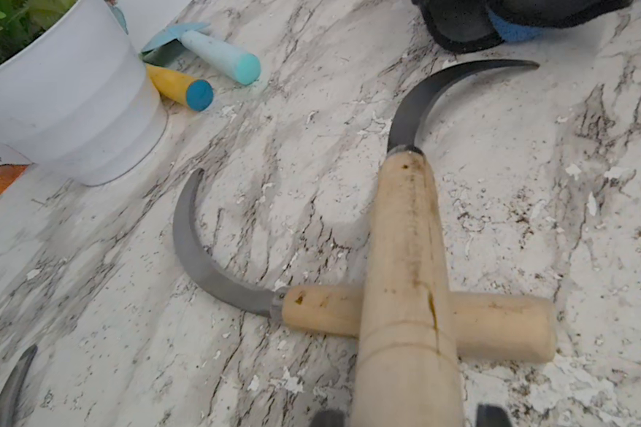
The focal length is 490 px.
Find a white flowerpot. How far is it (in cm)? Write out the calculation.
Pixel: (70, 103)
Opposite edges: (25, 48), (125, 172)
Span in pixels = √((125 − 25)² + (172 − 48)²) = 159 px
Actual span ≈ 11.3 cm
Distance = focal length × actual span / span in pixels = 490 × 11.3 / 159 = 34.8 cm
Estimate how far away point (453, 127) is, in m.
0.30
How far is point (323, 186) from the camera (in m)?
0.31
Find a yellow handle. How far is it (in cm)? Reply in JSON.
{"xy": [503, 325], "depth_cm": 19.1}
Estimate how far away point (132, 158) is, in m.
0.40
